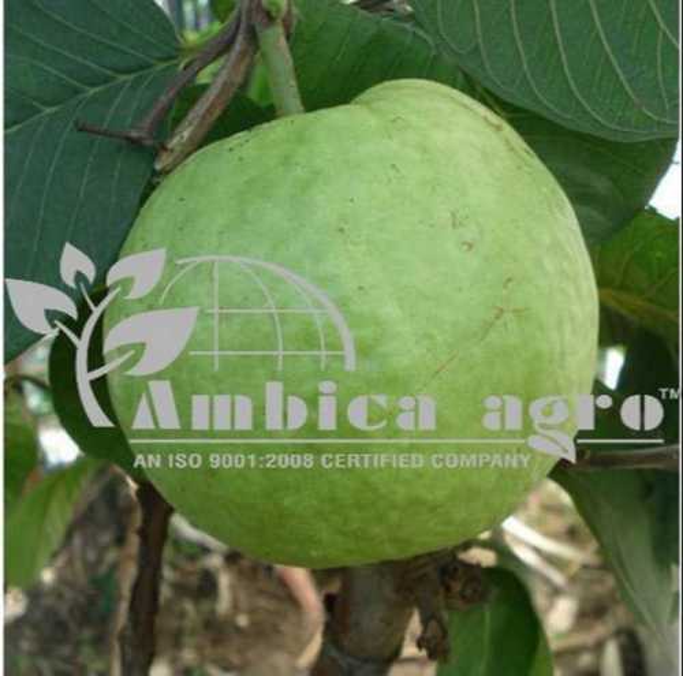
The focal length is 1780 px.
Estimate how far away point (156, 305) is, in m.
0.337
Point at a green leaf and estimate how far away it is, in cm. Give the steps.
Location: (630, 540)
Edge pixels: (600, 471), (672, 653)
Apparent size = sqrt((672 - 600)**2 + (653 - 471)**2) = 196 px
Physical size ~ 5.1 cm
Distance = focal length * physical size / apparent size = 1780 * 5.1 / 196 = 46.3 cm
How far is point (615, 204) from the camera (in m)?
0.416
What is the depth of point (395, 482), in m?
0.327
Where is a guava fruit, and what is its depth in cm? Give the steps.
Location: (405, 302)
Edge pixels: (224, 540), (491, 114)
Apparent size = sqrt((491 - 224)**2 + (540 - 114)**2) = 503 px
Physical size ~ 9.3 cm
Distance = focal length * physical size / apparent size = 1780 * 9.3 / 503 = 32.9 cm
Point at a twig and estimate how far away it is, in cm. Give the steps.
Location: (171, 92)
Edge pixels: (115, 138), (238, 27)
Apparent size = sqrt((238 - 115)**2 + (138 - 27)**2) = 166 px
Physical size ~ 3.5 cm
Distance = focal length * physical size / apparent size = 1780 * 3.5 / 166 = 37.5 cm
